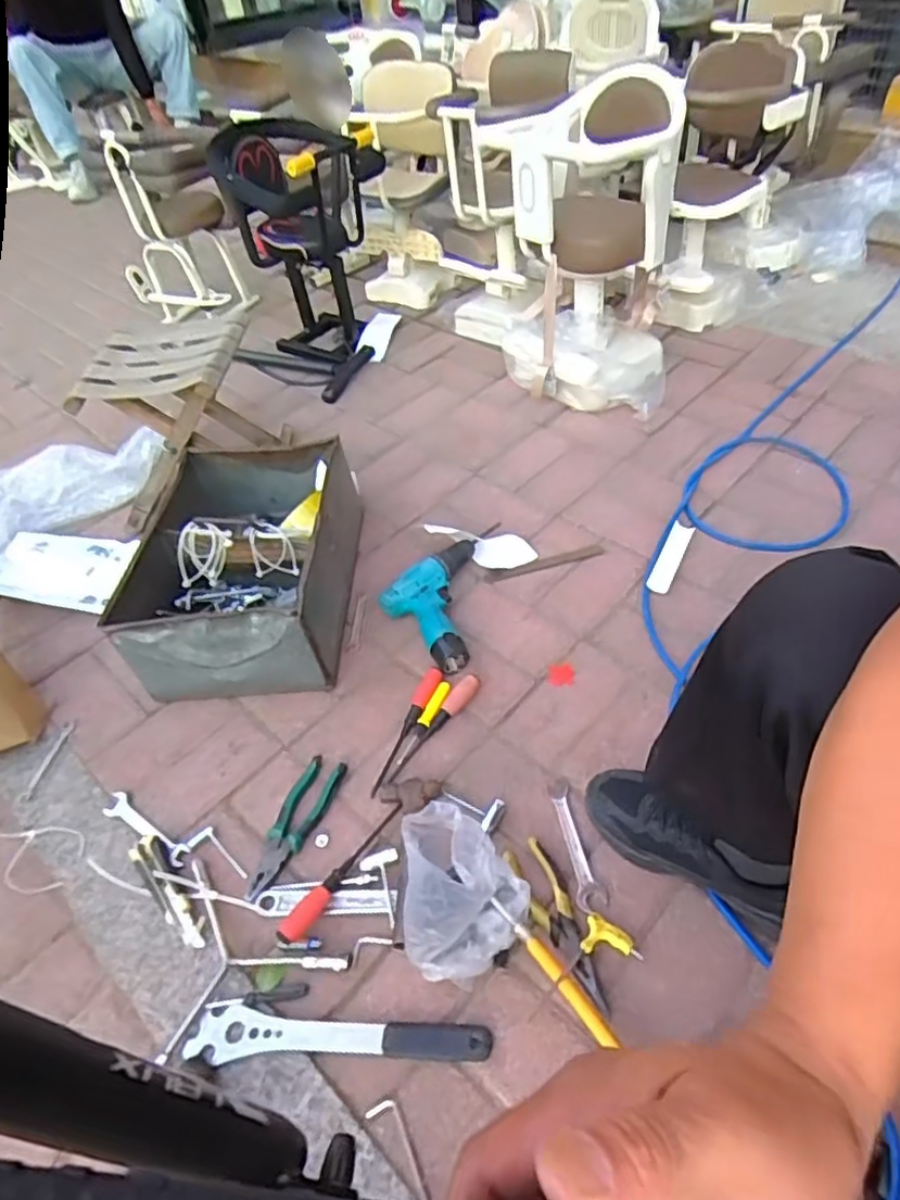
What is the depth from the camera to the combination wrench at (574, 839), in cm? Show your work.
Opposite edges: (553, 782), (601, 912)
True size across the line of sight: about 16.6 cm
Apparent size = sqrt((601 - 553)^2 + (912 - 782)^2) = 139 px
Focal length: about 690 px
Depth = focal length * true size / apparent size = 690 * 16.6 / 139 = 82.4 cm
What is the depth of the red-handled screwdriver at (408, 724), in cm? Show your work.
Opposite edges: (439, 668), (370, 791)
True size across the line of sight: about 19.1 cm
Apparent size = sqrt((439 - 370)^2 + (791 - 668)^2) = 141 px
Depth = focal length * true size / apparent size = 690 * 19.1 / 141 = 93.5 cm
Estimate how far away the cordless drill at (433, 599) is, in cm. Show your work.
Opposite edges: (455, 540), (454, 676)
True size across the line of sight: about 21.5 cm
Apparent size = sqrt((455 - 454)^2 + (676 - 540)^2) = 136 px
Depth = focal length * true size / apparent size = 690 * 21.5 / 136 = 109.1 cm
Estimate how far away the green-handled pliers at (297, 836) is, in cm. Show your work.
Opposite edges: (342, 762), (249, 898)
True size across the line of sight: about 20.6 cm
Apparent size = sqrt((342 - 249)^2 + (898 - 762)^2) = 165 px
Depth = focal length * true size / apparent size = 690 * 20.6 / 165 = 86.1 cm
